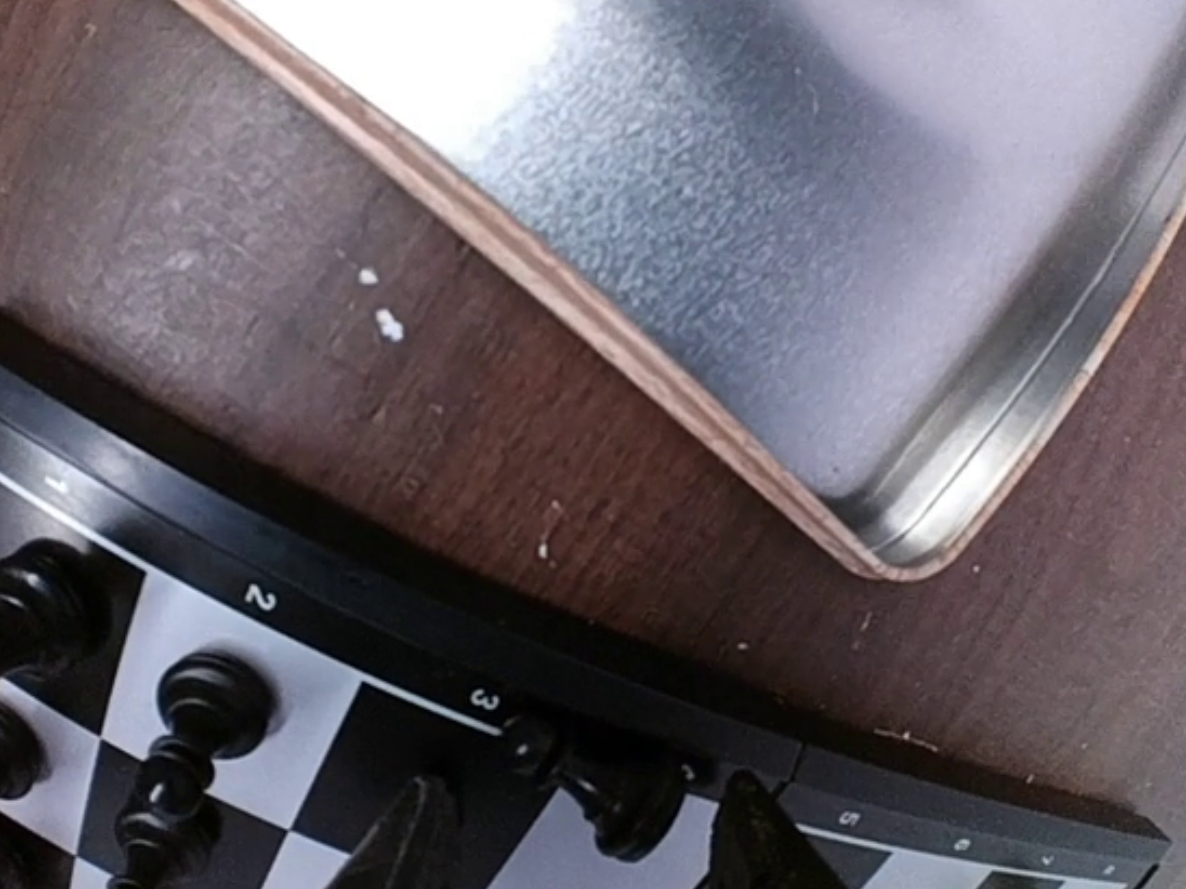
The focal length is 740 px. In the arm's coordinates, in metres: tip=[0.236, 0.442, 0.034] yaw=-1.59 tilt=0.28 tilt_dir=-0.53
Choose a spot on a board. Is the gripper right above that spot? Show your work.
Board: pixel (394, 673)
Going straight down, the gripper lands at: (584, 808)
Offset right in the image ≈ -0.024 m
Offset up in the image ≈ 0.022 m
Image right, in the arm's axes = (cos(yaw), sin(yaw)) = (cos(-1.59), sin(-1.59)) = (-0.019, -1.000)
Image up, in the arm's axes = (-sin(yaw), cos(yaw)) = (1.000, -0.019)
Move = offset right × image right + offset up × image up = -0.024 × (-0.019, -1.000) + 0.022 × (1.000, -0.019) = (0.022, 0.024) m
Target = tip + move = (0.236, 0.442) + (0.022, 0.024) = (0.258, 0.466) m
Distance to move = √(0.022² + 0.024²) = 0.033 m
Lined up (within 0.02 m)? 0.033 ≥ 0.02, so no
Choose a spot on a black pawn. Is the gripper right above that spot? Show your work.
Black pawn: pixel (630, 788)
Going straight down, the gripper lands at: (584, 808)
Offset right in the image ≈ 0.005 m
Offset up in the image ≈ 0.006 m
Image right, in the arm's axes = (cos(yaw), sin(yaw)) = (cos(-1.59), sin(-1.59)) = (-0.019, -1.000)
Image up, in the arm's axes = (-sin(yaw), cos(yaw)) = (1.000, -0.019)
Move = offset right × image right + offset up × image up = 0.005 × (-0.019, -1.000) + 0.006 × (1.000, -0.019) = (0.006, -0.005) m
Target = tip + move = (0.236, 0.442) + (0.006, -0.005) = (0.242, 0.437) m
Distance to move = √(0.006² + (-0.005)²) = 0.008 m
Lined up (within 0.02 m)? 0.008 < 0.02, so yes
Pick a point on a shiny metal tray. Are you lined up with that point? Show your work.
Shiny metal tray: pixel (847, 165)
Going straight down, the gripper lands at: (584, 808)
Offset right in the image ≈ 0.041 m
Offset up in the image ≈ 0.087 m
Image right, in the arm's axes = (cos(yaw), sin(yaw)) = (cos(-1.59), sin(-1.59)) = (-0.019, -1.000)
Image up, in the arm's axes = (-sin(yaw), cos(yaw)) = (1.000, -0.019)
Move = offset right × image right + offset up × image up = 0.041 × (-0.019, -1.000) + 0.087 × (1.000, -0.019) = (0.086, -0.043) m
Target = tip + move = (0.236, 0.442) + (0.086, -0.043) = (0.322, 0.399) m
Distance to move = √(0.086² + (-0.043)²) = 0.096 m
Lined up (within 0.02 m)? 0.096 ≥ 0.02, so no
